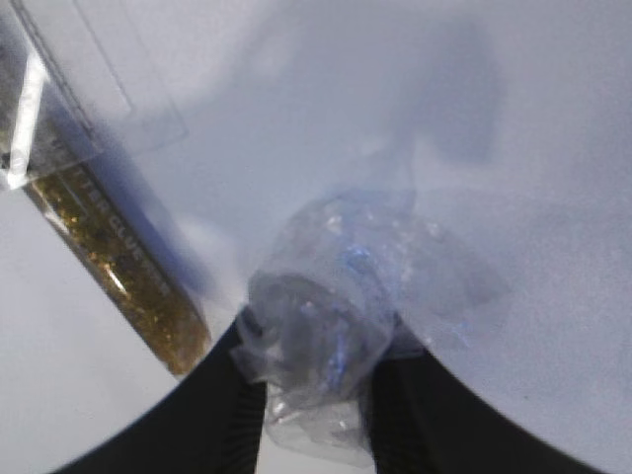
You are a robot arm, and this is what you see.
| the surface at (x=450, y=84) range from camera | 4.1 inches |
| range to the surface at (x=461, y=294) | 4.8 inches |
| range to the gold glue pen @ (x=109, y=252) | 4.7 inches |
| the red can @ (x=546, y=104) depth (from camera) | not in view |
